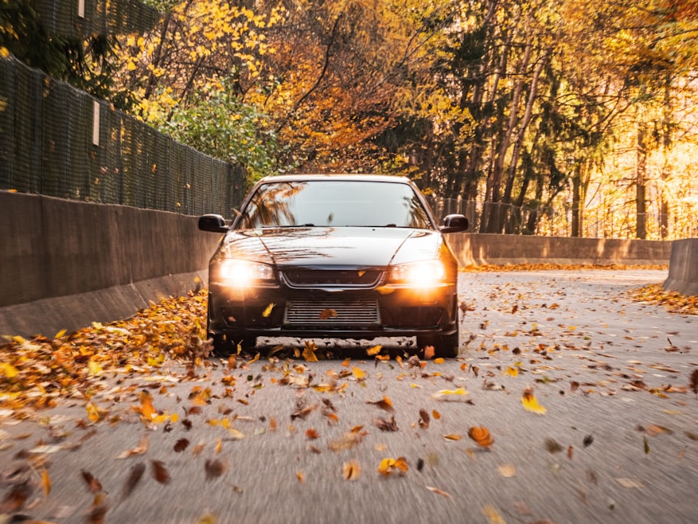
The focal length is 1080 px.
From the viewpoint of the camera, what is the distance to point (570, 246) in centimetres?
4241

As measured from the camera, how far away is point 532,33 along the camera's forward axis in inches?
1544

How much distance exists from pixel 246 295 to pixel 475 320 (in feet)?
17.5

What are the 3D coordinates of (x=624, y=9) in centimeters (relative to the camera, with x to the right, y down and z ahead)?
(537, -492, 2109)

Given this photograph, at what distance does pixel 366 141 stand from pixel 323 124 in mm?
6319

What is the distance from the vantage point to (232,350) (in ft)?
29.7

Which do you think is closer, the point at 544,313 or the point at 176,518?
the point at 176,518

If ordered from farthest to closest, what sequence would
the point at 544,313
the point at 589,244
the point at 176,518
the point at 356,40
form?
the point at 589,244
the point at 356,40
the point at 544,313
the point at 176,518

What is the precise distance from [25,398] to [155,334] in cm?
358

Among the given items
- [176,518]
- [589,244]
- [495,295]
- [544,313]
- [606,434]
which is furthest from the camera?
[589,244]

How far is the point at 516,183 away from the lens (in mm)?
51307

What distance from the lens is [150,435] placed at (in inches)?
222

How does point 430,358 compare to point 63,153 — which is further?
point 63,153

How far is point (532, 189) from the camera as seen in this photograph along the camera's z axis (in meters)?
55.2

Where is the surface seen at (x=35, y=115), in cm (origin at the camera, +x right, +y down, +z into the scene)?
(-324, -151, 1111)

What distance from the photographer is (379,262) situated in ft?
28.4

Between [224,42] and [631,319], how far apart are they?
19.4 metres

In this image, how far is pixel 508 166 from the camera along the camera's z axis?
5065 cm

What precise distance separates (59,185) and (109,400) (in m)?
5.80

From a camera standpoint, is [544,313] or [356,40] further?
[356,40]

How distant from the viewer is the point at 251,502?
4238mm

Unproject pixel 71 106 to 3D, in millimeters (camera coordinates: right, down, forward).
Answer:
(-3205, -1796, 12420)

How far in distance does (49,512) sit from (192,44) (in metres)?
26.5
